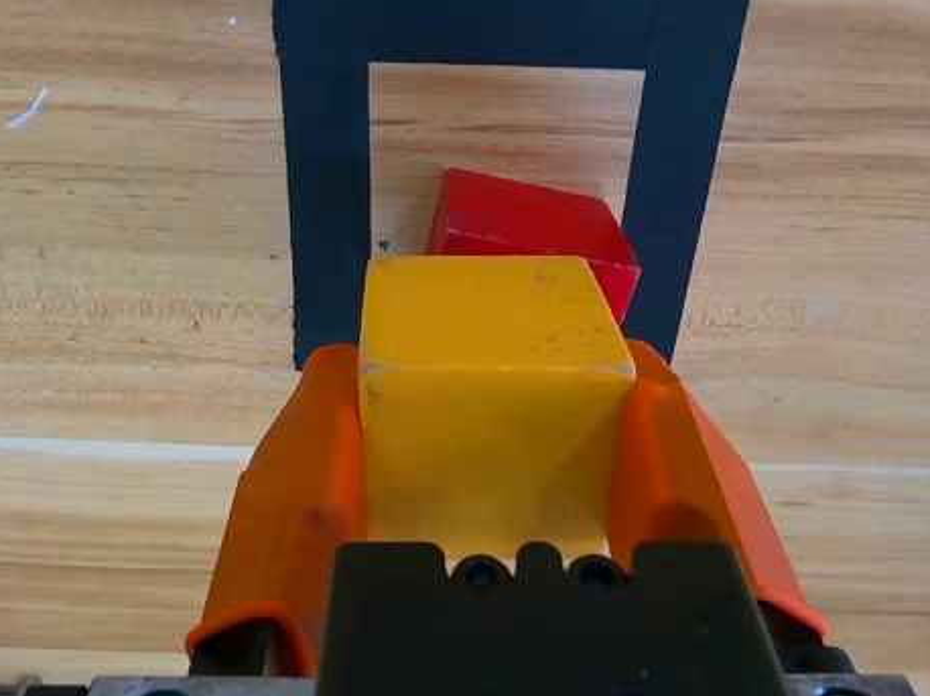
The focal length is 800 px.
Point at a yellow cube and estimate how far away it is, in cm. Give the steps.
Position in the image: (496, 364)
Endpoints: (360, 406), (620, 406)
Span in the image = 620 - 360 = 260 px
Actual span ≈ 4.0 cm
Depth = focal length * actual span / span in the image = 800 * 4.0 / 260 = 12.3 cm
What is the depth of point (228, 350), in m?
0.21
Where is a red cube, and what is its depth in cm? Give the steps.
Position in the image: (486, 216)
Endpoints: (440, 199), (640, 272)
Span in the image = sqrt((640 - 440)^2 + (272 - 199)^2) = 213 px
Actual span ≈ 4.5 cm
Depth = focal length * actual span / span in the image = 800 * 4.5 / 213 = 16.9 cm
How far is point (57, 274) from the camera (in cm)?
20.3
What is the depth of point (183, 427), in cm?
22.7
